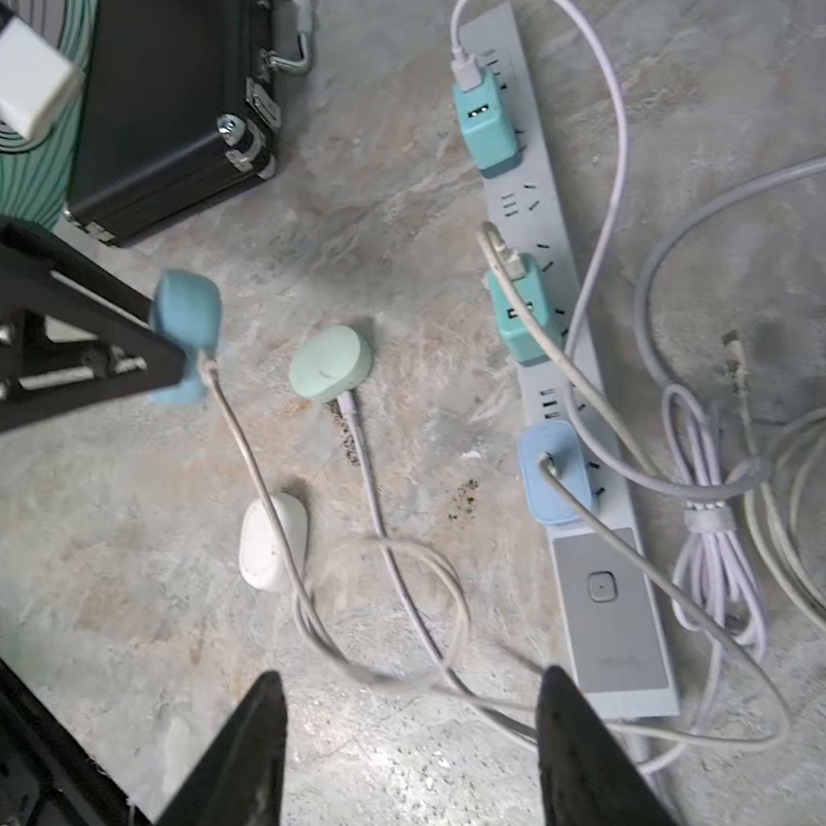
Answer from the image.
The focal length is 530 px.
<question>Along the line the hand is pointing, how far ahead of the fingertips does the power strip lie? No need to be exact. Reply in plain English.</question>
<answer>Projected onto the approach axis, the distance from the fingertips to the power strip comes to 109 millimeters.</answer>
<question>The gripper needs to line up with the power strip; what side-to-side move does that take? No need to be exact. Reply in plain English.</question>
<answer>Lining my fingers up with the power strip takes a sideways move of 100 millimeters right.</answer>
